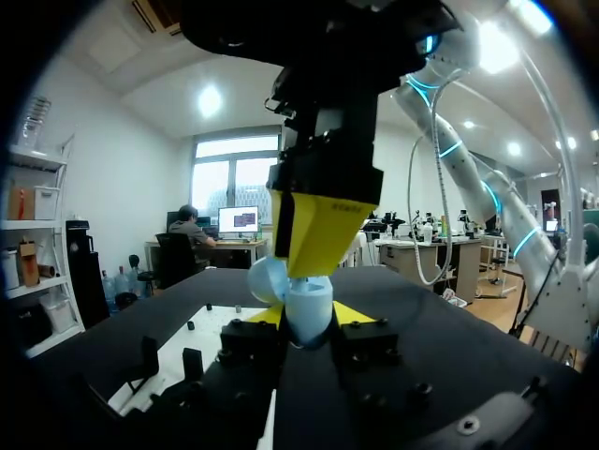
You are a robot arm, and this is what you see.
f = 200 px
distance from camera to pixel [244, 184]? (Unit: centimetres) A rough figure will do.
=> I'd say 287 centimetres.
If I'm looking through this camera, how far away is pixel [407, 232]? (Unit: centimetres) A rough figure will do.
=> Its depth is about 204 centimetres.
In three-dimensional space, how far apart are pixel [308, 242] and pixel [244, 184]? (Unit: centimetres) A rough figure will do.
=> roughly 304 centimetres
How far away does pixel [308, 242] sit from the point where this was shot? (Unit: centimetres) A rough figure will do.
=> I'd say 7 centimetres.
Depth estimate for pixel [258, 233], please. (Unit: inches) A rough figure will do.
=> Around 96 inches.
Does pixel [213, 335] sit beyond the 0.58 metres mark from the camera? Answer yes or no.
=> no
